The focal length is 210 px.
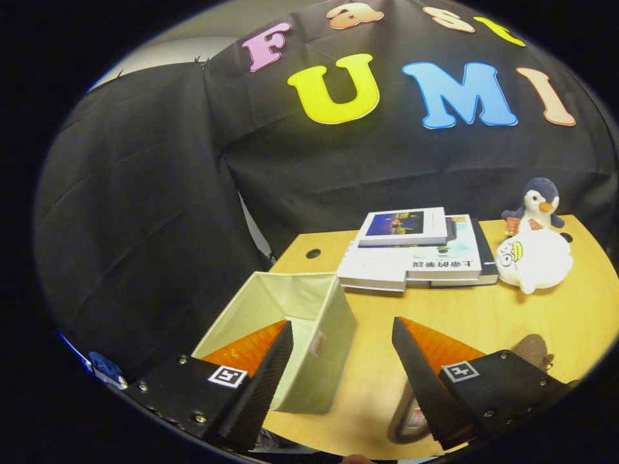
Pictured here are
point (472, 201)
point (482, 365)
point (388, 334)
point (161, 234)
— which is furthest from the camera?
point (161, 234)

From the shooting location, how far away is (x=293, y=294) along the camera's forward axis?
0.392m

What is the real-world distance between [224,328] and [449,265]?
445mm

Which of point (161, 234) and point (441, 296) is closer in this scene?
point (441, 296)

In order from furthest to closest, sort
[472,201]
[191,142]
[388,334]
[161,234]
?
[191,142]
[161,234]
[472,201]
[388,334]

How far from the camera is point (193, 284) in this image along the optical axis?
33.39 inches

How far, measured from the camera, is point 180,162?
30.83 inches

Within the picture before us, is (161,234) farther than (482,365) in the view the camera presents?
Yes

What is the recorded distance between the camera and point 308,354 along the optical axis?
0.211 metres

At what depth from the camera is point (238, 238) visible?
3.605ft

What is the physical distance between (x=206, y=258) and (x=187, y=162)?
0.528 m

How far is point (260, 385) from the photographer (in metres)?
0.070

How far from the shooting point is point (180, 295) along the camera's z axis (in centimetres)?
78.2

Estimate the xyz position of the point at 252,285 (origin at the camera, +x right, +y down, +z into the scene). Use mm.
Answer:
(-114, 118, 390)

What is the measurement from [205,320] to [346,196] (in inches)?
36.61

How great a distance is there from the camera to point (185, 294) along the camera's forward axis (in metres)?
0.803

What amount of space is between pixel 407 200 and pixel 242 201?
0.845m

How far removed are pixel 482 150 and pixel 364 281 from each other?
2.073ft

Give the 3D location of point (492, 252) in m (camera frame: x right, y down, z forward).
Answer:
(0.473, 0.056, 0.396)

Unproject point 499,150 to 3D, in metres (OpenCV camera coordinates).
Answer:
(0.610, -0.331, 0.436)

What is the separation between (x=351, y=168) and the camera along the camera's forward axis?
751 mm

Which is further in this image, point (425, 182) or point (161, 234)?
point (161, 234)

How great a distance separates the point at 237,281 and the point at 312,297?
0.817 m
